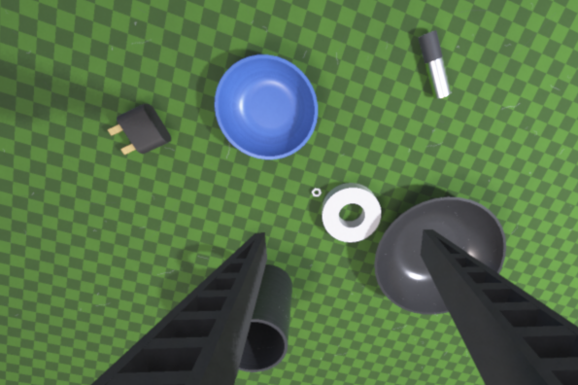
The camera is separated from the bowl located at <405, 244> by 0.39 m.
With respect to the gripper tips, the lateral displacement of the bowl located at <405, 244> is 0.10 m right.
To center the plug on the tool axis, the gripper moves 0.19 m left and 0.02 m up.
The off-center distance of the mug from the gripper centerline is 0.06 m left.
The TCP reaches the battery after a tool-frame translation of 0.11 m right, 0.09 m up and 0.20 m forward.
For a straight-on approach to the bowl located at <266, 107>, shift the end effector 0.07 m left and 0.04 m up.
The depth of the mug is 0.31 m.
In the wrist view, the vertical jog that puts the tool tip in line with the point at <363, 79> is 0.07 m up.
